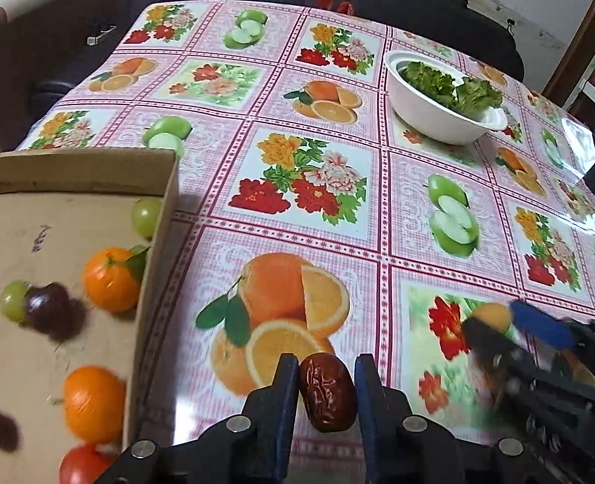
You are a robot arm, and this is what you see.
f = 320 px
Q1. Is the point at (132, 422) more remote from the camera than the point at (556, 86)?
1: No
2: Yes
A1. 1: No

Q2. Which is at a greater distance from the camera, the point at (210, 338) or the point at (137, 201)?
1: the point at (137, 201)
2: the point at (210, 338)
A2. 1: the point at (137, 201)

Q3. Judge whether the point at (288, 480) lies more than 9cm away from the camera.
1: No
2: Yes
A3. 2: Yes

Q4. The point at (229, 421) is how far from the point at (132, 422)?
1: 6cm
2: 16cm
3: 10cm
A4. 1: 6cm

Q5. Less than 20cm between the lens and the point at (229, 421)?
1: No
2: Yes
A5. 2: Yes

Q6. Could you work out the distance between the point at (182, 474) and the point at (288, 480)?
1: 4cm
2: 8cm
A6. 2: 8cm

